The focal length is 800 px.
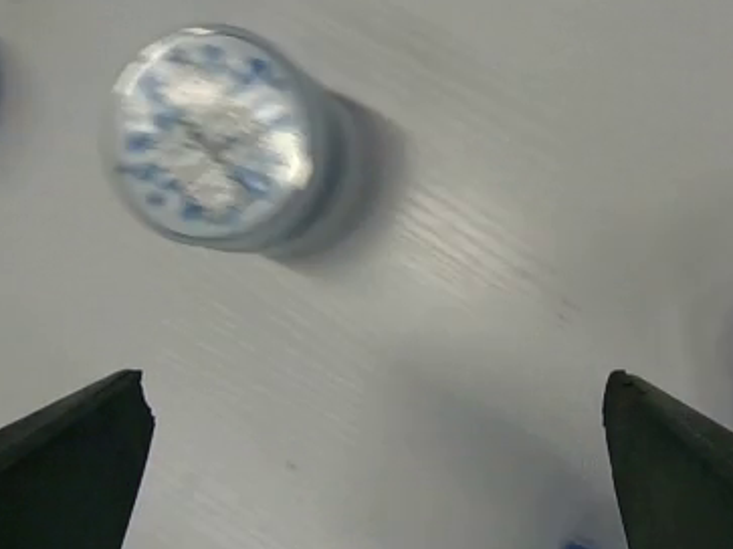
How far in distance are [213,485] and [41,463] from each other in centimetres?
20.1

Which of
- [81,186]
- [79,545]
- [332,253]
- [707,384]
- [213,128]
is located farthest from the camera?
[81,186]

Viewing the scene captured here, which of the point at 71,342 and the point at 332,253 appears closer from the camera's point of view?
the point at 332,253

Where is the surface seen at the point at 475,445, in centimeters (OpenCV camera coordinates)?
(3.9, 6.0, 27.8)

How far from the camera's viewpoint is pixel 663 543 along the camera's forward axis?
113 mm

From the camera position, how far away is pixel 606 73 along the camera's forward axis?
0.881ft

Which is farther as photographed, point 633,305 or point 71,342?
point 71,342

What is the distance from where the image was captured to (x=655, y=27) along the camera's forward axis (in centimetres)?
26.5

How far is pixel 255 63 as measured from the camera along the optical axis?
0.229 metres

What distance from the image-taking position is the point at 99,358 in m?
0.311

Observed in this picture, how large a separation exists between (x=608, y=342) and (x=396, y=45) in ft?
0.422

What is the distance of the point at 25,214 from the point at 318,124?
14.6cm

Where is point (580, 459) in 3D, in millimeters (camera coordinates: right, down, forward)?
(74, 64, 270)

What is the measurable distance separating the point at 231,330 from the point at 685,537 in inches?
8.55

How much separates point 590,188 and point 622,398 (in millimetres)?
146

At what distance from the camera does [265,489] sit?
11.64 inches

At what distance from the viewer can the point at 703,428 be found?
109mm

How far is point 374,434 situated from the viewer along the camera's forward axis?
0.940ft

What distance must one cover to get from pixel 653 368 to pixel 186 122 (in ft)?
0.557

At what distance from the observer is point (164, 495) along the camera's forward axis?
30.5 cm

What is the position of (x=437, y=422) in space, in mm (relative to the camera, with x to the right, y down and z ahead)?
(25, 53, 281)

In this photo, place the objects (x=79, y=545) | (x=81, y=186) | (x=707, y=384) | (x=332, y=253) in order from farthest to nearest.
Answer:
(x=81, y=186)
(x=332, y=253)
(x=707, y=384)
(x=79, y=545)
